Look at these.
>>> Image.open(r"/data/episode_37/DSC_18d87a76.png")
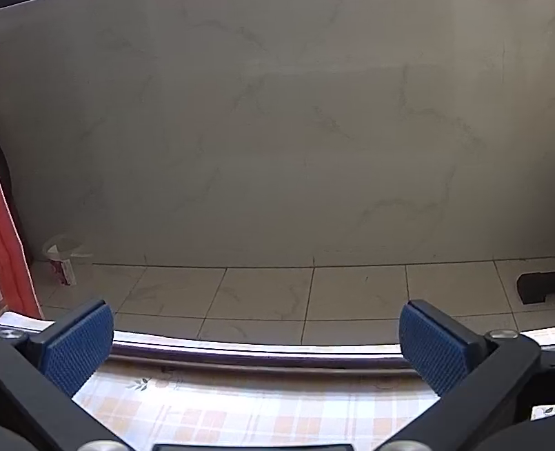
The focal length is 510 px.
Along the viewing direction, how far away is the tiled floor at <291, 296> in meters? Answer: 1.58
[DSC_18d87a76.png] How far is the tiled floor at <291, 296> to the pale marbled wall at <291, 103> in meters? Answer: 0.58
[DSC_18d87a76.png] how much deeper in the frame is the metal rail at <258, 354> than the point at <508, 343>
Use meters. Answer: 0.51
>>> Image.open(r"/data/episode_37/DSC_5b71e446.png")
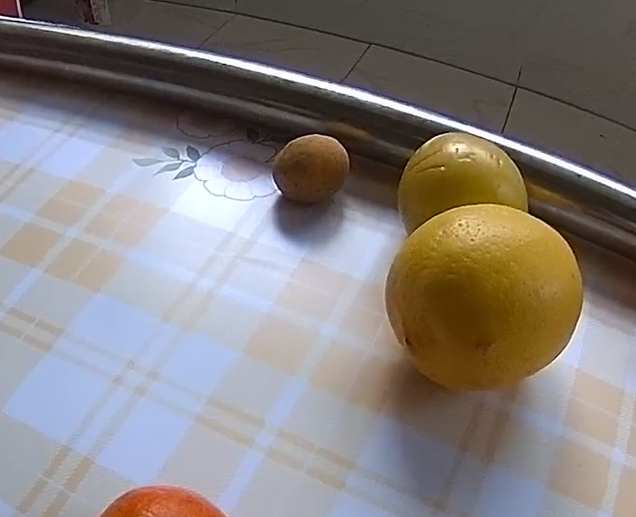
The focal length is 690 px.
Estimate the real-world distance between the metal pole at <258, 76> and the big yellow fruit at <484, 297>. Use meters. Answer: 0.16
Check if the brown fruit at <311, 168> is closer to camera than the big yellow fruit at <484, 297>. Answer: nope
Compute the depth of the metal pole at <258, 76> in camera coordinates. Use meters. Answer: 0.30
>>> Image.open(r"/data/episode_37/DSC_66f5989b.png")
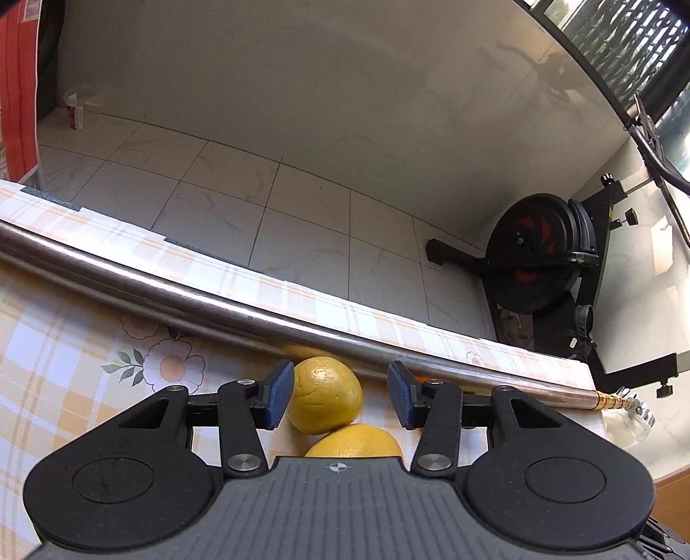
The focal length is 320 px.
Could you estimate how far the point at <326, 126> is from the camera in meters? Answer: 1.04
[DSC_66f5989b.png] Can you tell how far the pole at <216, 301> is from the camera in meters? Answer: 0.19
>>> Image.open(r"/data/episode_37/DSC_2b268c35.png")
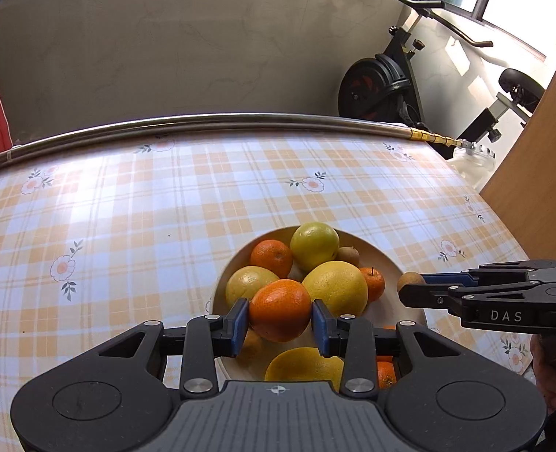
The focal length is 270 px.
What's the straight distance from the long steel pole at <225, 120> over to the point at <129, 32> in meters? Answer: 1.04
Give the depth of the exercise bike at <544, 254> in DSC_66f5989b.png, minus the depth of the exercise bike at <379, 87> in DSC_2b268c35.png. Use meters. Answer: -0.18
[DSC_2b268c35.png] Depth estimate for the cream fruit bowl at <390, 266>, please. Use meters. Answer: 0.26
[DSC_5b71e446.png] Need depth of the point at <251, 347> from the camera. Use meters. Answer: 0.23
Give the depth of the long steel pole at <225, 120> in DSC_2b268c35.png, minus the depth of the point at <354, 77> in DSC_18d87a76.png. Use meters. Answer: -0.98
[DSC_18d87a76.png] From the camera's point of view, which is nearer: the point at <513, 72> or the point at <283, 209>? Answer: point at <513, 72>
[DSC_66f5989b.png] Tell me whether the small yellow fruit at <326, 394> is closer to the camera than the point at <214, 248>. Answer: yep
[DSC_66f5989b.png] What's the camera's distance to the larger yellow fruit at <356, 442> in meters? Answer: 0.15
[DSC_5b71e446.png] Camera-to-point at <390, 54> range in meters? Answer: 1.34
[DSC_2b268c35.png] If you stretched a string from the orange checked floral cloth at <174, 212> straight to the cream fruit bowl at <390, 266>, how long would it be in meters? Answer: 0.24
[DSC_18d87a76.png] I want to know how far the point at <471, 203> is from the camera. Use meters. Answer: 1.51
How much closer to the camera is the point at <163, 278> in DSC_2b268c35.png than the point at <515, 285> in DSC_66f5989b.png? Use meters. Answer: 0.82
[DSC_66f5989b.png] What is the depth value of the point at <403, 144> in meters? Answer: 1.08
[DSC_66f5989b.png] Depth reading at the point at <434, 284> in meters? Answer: 1.17
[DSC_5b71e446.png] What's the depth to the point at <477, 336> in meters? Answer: 0.19
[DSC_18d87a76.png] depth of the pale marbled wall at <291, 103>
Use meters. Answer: 1.46
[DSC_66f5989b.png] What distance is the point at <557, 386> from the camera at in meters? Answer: 0.30
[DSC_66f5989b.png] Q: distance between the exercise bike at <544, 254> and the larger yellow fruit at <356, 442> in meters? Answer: 1.07
